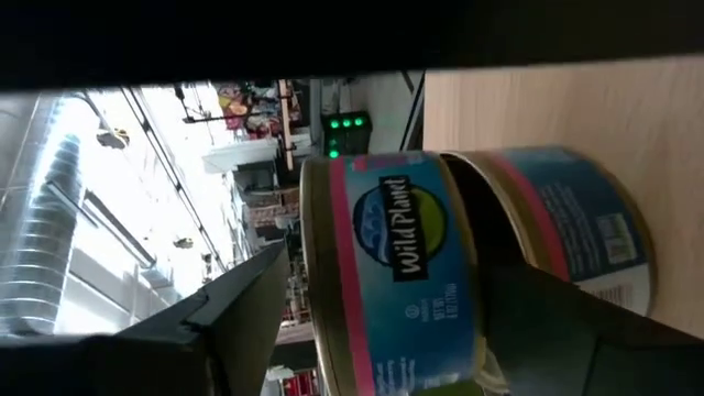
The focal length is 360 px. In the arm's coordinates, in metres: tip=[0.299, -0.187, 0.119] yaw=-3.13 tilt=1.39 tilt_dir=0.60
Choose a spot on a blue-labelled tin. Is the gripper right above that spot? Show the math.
Blue-labelled tin: pixel (384, 264)
Spot straight below the gripper: (603, 213)
Offset right in the image ≈ 0.007 m, ignoring height (the point only appears left of the landing spot because of the viewpoint)
Offset up in the image ≈ 0.011 m, ignoring height (the point only appears below the landing spot because of the viewpoint)
Image right, in the arm's axes = (cos(yaw), sin(yaw)) = (cos(-3.13), sin(-3.13)) = (-1.000, -0.012)
Image up, in the arm's axes = (-sin(yaw), cos(yaw)) = (0.012, -1.000)
Move = offset right × image right + offset up × image up = 0.007 × (-1.000, -0.012) + 0.011 × (0.012, -1.000) = (-0.007, -0.011) m
New position = tip + move = (0.299, -0.187) + (-0.007, -0.011) = (0.292, -0.198) m
Distance to move = √((-0.007)² + (-0.011)²) = 0.013 m
Lined up (within 0.02 m)? 0.013 < 0.02, so yes
